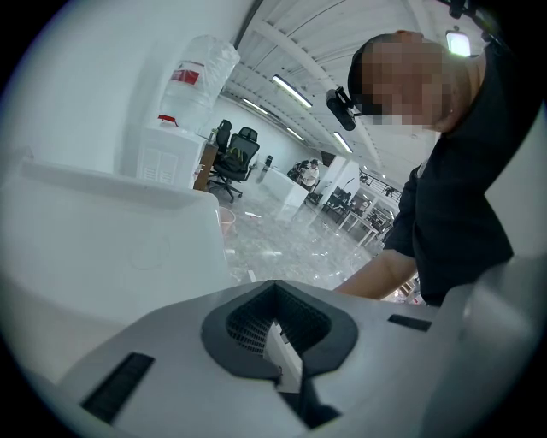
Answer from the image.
Input: Which one's further back, the spot at (226, 147) or the spot at (349, 134)?
Output: spot at (349, 134)
Input: quick q: the spot at (249, 130) farther from cam than the spot at (330, 163)? True or false?
Output: False.
Input: In terms of distance to the camera, which is greater: the spot at (242, 241) or the spot at (253, 184)?
Output: spot at (253, 184)
